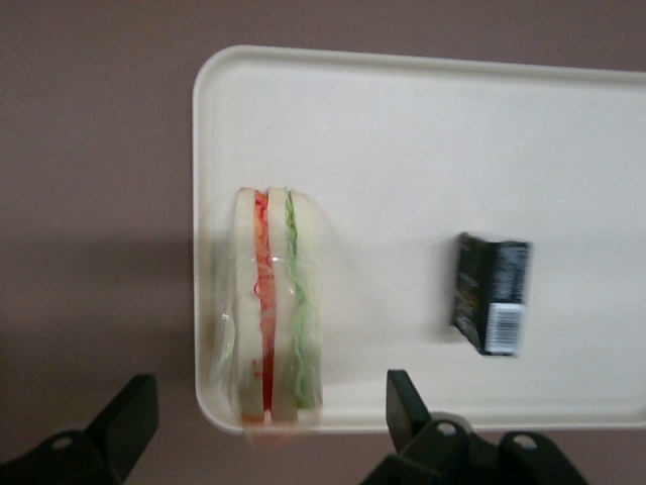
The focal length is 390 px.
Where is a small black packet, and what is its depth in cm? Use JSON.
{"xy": [492, 293], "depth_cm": 23.5}
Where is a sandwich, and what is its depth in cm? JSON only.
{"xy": [272, 303], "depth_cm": 21.9}
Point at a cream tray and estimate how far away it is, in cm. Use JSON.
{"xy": [404, 121], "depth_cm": 27.5}
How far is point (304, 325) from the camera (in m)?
0.22
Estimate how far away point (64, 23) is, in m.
0.25
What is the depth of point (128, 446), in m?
0.12
